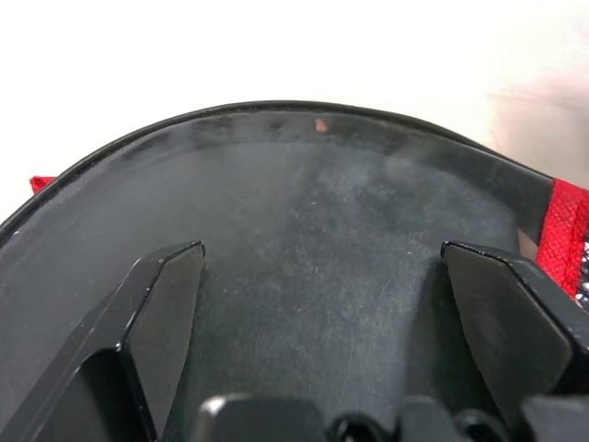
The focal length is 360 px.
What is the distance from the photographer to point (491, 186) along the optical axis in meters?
0.119

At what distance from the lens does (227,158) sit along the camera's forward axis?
136 mm

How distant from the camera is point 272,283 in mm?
105

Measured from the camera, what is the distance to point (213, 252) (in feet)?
0.366

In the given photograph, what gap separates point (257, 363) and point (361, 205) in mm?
60

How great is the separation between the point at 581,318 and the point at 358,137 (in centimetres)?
9.4

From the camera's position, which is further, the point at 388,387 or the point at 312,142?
the point at 312,142

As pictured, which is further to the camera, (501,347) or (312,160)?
(312,160)

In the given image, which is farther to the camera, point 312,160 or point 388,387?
point 312,160

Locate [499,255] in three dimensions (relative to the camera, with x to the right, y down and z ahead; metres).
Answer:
(0.045, 0.007, 0.078)

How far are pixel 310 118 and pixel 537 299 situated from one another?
104mm

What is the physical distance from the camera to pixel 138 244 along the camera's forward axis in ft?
0.376

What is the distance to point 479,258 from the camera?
85 millimetres

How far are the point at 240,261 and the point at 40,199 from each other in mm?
75

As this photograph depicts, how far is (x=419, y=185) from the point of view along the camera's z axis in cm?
12.4

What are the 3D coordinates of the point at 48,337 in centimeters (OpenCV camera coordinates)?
(-6.6, 3.1, 9.7)

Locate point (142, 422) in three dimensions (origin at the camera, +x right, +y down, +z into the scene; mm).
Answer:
(-28, 36, 65)

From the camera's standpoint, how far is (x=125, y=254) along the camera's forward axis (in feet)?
0.369

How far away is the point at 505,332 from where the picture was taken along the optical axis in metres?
0.073

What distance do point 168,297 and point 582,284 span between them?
100mm
